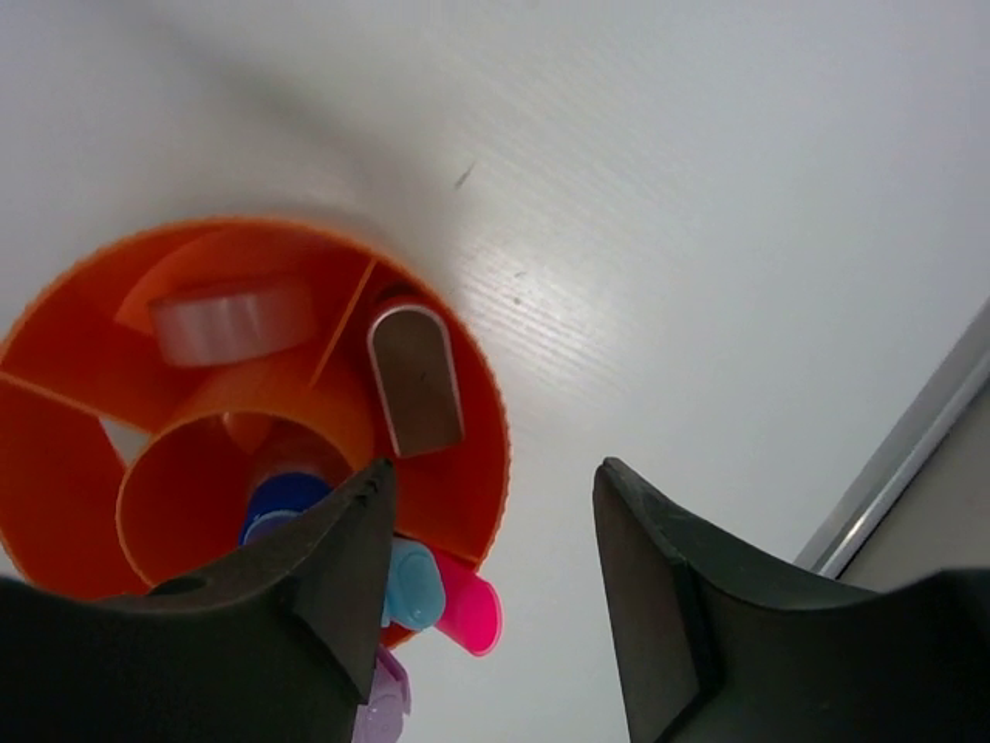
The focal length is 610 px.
Which way, and how far, should the hand shift sideways to be centered on the pink marker at (472, 615)?
=> 7 mm to the left to line up with the pink marker at (472, 615).
